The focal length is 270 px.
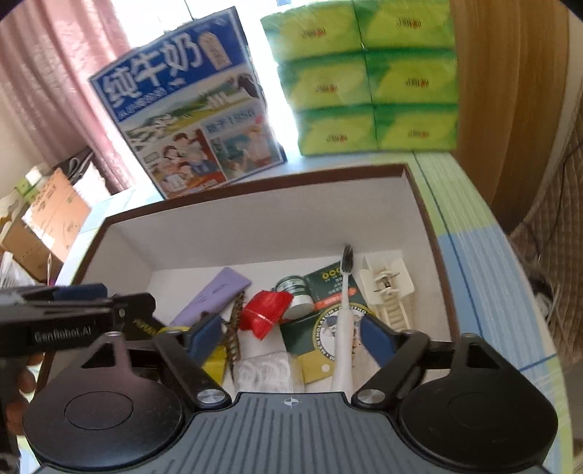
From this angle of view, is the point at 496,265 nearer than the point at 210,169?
Yes

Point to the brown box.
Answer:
(256, 186)

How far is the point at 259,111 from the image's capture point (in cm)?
36.7

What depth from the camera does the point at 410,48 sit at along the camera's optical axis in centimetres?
25.9

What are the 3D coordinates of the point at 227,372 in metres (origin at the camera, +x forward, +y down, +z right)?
(0.252, 0.121, -0.064)

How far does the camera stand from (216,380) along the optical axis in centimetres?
24.3

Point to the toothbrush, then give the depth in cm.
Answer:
(344, 328), 24.0 cm

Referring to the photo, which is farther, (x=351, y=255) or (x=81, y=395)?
(x=351, y=255)

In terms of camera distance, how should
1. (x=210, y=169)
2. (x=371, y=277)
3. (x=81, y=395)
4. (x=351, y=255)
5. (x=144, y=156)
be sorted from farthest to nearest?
(x=210, y=169) > (x=144, y=156) > (x=351, y=255) > (x=371, y=277) > (x=81, y=395)

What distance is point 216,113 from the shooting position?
35.0cm

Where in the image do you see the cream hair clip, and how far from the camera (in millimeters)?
(388,292), 217 millimeters

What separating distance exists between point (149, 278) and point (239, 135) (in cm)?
25.3

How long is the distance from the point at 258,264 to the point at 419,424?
289 mm

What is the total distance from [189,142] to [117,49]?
112.3cm

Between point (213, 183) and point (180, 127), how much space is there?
0.389ft

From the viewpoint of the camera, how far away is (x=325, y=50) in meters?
0.295

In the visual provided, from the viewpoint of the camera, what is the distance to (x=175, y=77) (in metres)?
0.291

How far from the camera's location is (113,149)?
1.229 metres

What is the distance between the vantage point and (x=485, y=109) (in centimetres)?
41.0

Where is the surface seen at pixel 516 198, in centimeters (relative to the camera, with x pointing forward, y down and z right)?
(59.2, -15.8, 67.2)
